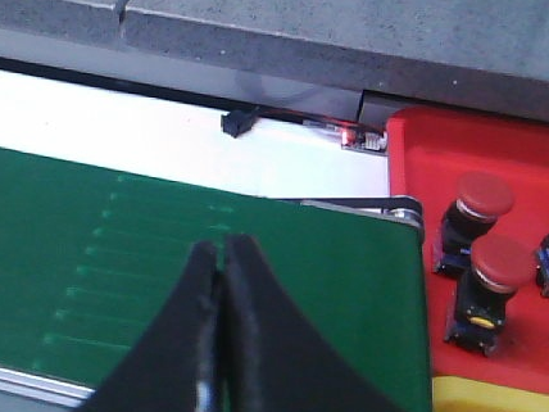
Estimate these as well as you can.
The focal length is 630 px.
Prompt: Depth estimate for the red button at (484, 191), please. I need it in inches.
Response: It's 16.6 in away.

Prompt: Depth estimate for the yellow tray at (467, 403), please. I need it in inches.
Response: It's 14.1 in away.

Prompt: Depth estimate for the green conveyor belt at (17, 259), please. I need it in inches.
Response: It's 14.4 in away.

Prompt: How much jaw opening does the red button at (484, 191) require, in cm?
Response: I'd put it at 3.5 cm.

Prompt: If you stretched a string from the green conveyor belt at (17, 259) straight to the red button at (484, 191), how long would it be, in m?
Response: They're about 0.300 m apart.

